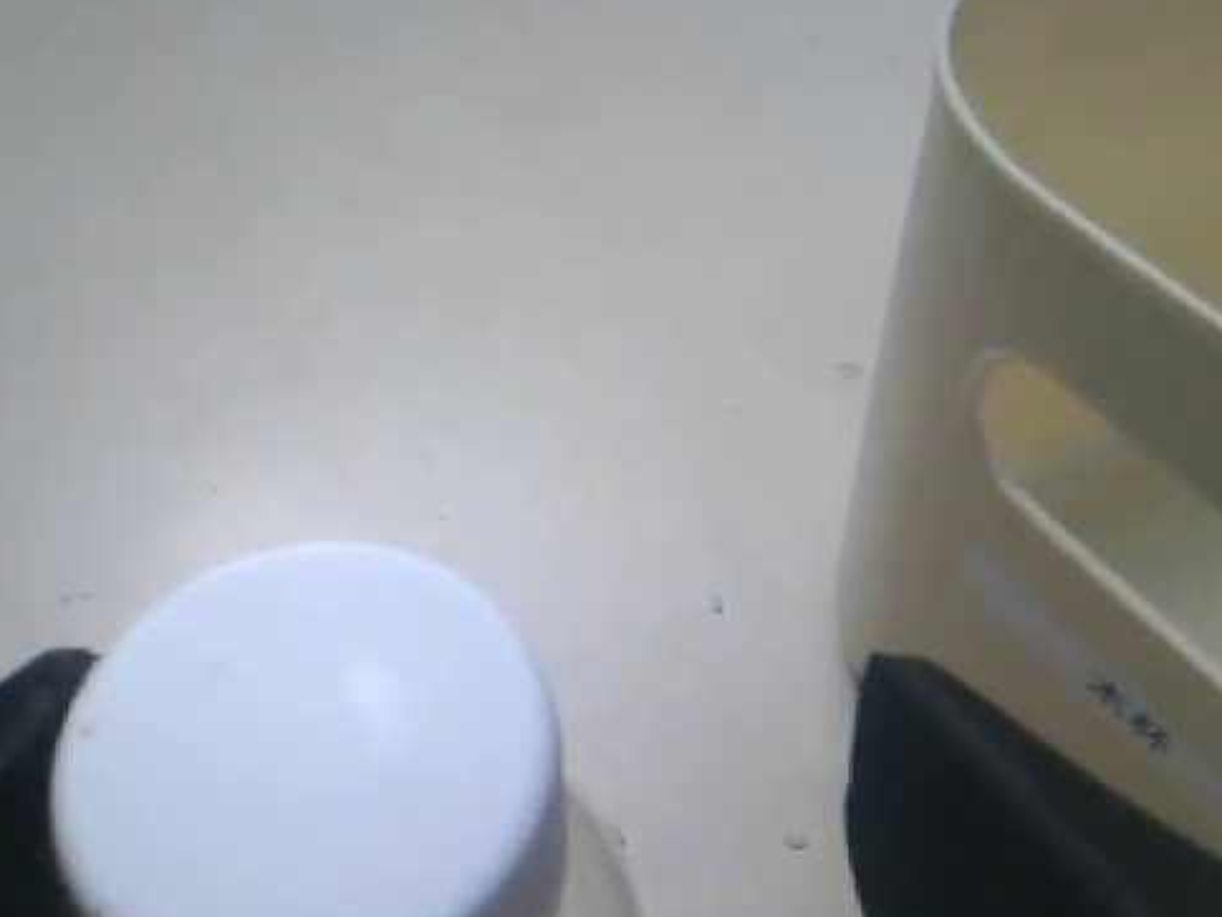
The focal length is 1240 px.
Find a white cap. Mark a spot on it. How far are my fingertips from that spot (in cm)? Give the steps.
Where the fingertips would meet: at (489, 738), depth ≈ 12.0 cm
White cap: at (311, 807), depth ≈ 8.5 cm
Ahead = object depth − fingertip depth = 8.5 − 12.0 = -3.5 cm
Right of the fingertips ≈ -1.2 cm
Down from the fingertips ≈ -0.5 cm
Total distance = √(ahead² + right² + down²) = √((-3.5)² + (-1.2)² + (-0.5)²) = 3.7 cm
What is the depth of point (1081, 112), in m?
0.24
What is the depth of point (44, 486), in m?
0.32
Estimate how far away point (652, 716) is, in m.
0.27
